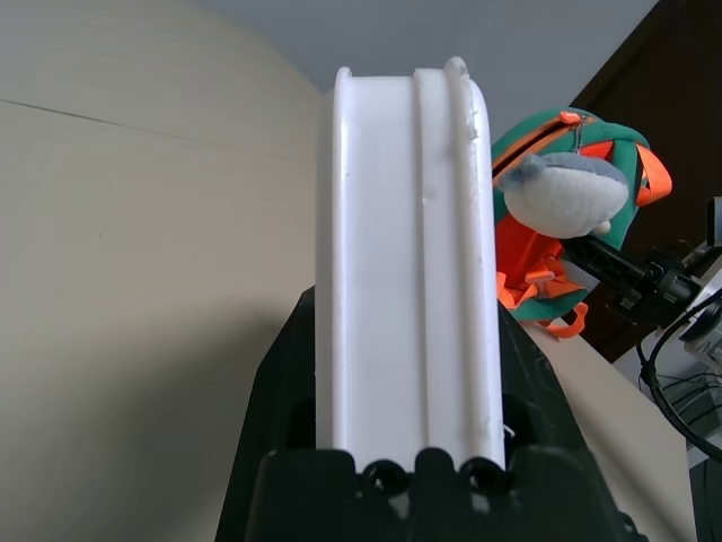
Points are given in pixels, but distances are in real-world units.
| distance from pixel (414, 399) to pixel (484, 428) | 1.2 cm |
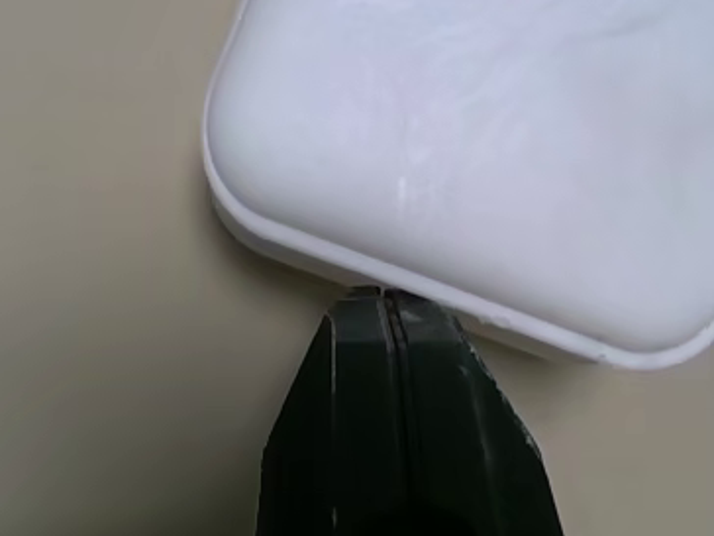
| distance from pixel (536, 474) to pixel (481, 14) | 7.0 cm |
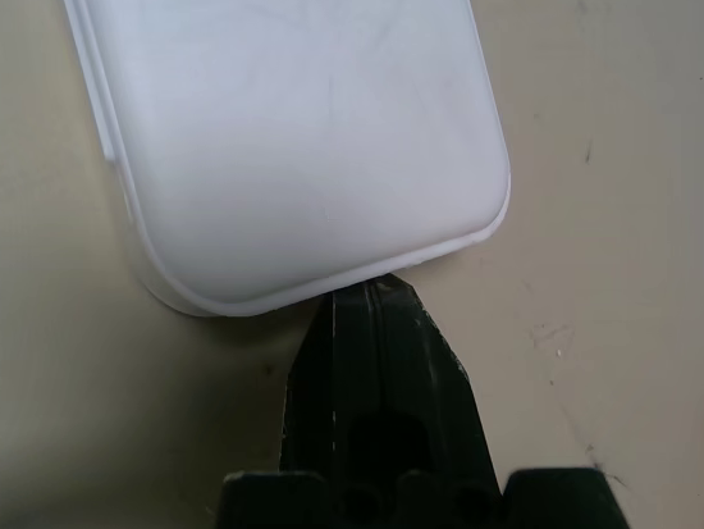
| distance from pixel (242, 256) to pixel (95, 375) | 3.8 cm |
